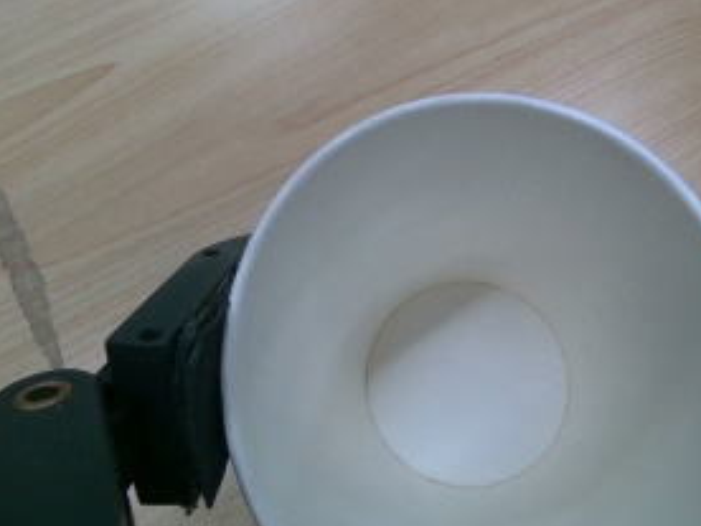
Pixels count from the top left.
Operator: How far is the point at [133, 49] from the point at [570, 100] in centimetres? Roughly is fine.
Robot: ~15 centimeters.
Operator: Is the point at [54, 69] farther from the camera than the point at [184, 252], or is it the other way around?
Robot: The point at [54, 69].
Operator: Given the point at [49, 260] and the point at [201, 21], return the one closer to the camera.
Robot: The point at [49, 260].
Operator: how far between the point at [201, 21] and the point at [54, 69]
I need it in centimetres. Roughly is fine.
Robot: ~5 centimeters.
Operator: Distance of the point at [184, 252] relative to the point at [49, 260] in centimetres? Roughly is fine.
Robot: ~4 centimeters.
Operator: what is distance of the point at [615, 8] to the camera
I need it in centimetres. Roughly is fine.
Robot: ~19 centimeters.
